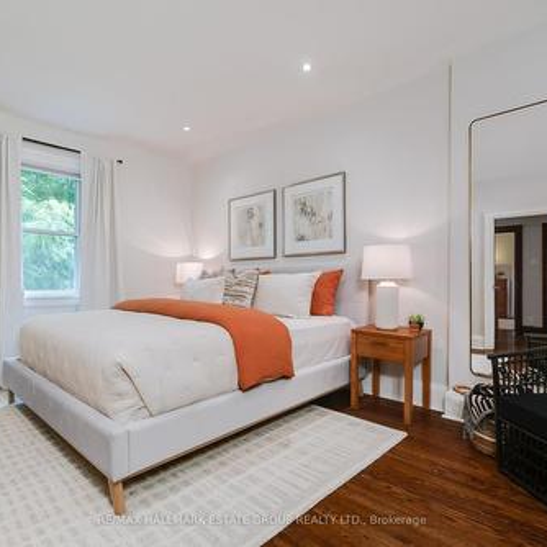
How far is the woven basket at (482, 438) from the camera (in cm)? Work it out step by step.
Endpoints: (488, 419), (488, 455)
Actual size ≈ 20.8 cm
Size in pixels = 455 - 419 = 36 px
Focal length ≈ 360 px
Depth = focal length * actual size / size in pixels = 360 * 20.8 / 36 = 208.0 cm
